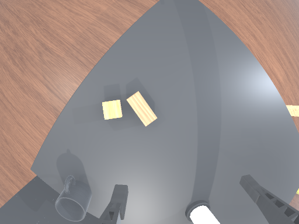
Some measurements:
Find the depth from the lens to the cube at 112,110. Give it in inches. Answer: around 13.1 inches
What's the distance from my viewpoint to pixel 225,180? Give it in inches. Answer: around 17.2 inches
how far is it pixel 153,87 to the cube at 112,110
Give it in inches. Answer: around 4.8 inches
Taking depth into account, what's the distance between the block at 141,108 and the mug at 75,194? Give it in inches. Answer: around 10.7 inches
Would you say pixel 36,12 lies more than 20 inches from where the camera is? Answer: yes
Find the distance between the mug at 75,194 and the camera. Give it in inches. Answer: around 12.0 inches
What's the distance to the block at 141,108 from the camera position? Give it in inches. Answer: around 13.6 inches
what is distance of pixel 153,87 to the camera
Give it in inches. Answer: around 15.1 inches
